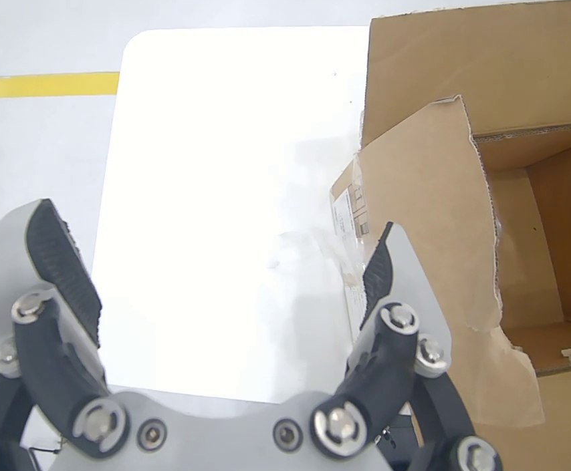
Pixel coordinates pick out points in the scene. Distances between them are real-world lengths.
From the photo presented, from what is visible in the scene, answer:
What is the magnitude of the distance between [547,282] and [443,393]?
0.52 metres

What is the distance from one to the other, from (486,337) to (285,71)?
45.9 cm

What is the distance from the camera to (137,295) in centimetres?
45.6

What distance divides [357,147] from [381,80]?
0.21m

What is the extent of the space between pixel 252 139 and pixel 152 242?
0.23 meters

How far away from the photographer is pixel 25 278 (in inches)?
2.98

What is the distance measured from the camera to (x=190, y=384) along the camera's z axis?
0.45 meters

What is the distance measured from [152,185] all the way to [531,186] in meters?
0.57

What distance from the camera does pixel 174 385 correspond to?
1.474ft

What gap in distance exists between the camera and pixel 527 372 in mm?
211

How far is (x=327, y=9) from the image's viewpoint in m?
1.19

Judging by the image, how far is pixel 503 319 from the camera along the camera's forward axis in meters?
0.49

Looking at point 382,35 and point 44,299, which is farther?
point 382,35

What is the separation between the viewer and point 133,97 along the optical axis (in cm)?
48.7

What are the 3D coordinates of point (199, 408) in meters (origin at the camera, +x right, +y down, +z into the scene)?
(-0.119, 0.244, 0.448)

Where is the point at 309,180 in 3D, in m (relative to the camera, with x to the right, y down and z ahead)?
(0.037, -0.084, 0.499)

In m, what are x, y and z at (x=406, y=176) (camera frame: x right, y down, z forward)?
(0.094, -0.046, 0.266)

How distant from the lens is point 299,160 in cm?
50.1

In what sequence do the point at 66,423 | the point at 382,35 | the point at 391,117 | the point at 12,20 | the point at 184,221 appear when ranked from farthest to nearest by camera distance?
the point at 12,20 > the point at 184,221 > the point at 391,117 > the point at 382,35 > the point at 66,423

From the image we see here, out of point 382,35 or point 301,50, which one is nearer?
point 382,35

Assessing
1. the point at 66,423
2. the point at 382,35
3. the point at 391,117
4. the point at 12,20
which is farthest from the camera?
the point at 12,20

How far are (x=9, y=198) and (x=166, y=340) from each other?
1.06 metres

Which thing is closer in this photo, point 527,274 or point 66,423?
point 66,423
